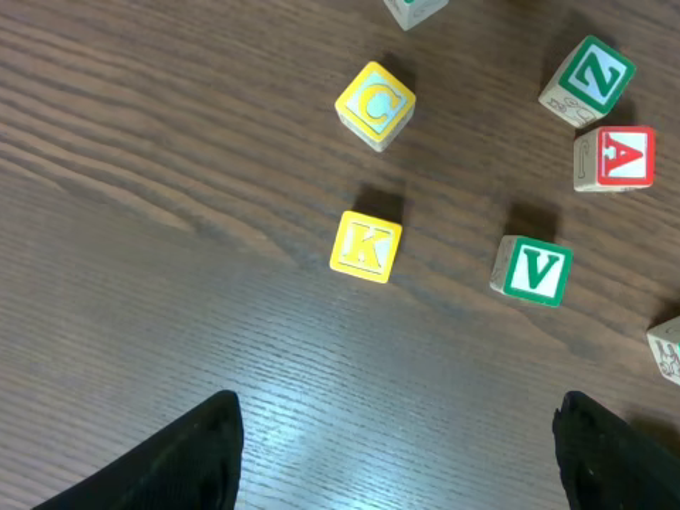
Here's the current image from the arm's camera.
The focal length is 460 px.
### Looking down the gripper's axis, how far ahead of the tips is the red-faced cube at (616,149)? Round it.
I'd say 16 cm.

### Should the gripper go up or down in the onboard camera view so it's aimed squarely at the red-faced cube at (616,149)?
Camera frame says up.

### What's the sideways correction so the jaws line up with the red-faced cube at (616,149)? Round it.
That's 11 cm to the right.

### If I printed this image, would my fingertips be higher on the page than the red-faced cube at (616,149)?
No.

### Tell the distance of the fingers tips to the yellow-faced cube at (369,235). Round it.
Something like 14 cm.

